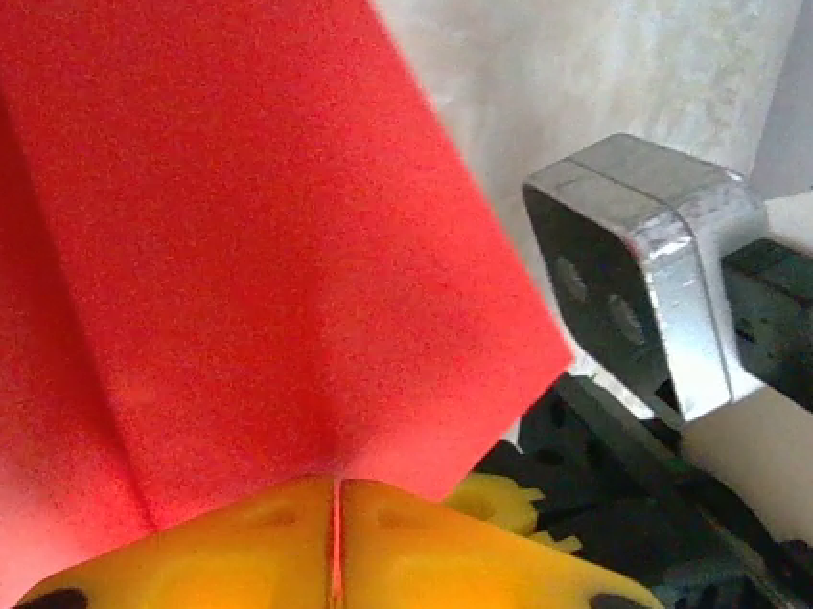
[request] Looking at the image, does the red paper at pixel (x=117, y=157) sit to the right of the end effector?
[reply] No.
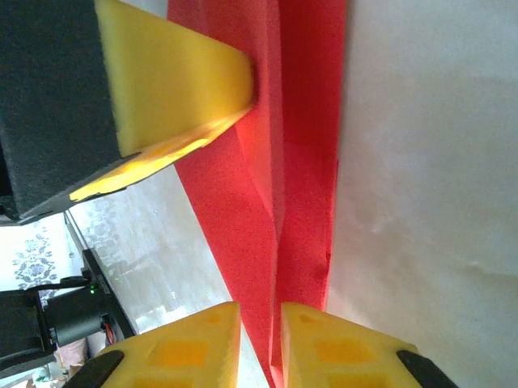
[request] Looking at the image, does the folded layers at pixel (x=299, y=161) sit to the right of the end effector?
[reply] Yes.
